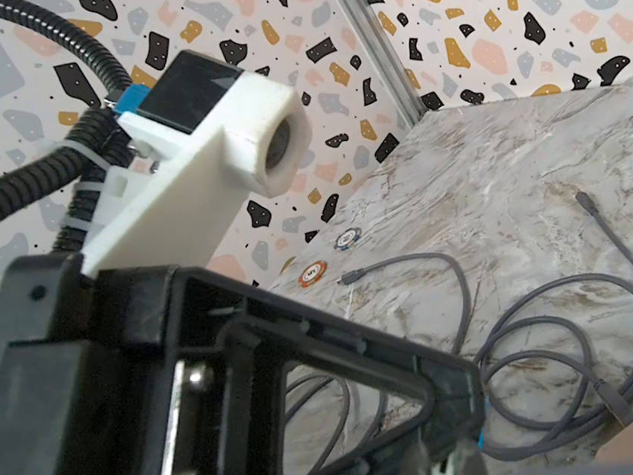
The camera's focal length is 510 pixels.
The surface at (x=388, y=368) and the surface at (x=143, y=127) sit about 0.11 meters from each other.
The distance between the lens and the surface at (x=388, y=368) is 0.13 meters.
Between the surface at (x=214, y=201) and the surface at (x=25, y=312), the distance is 0.07 meters.
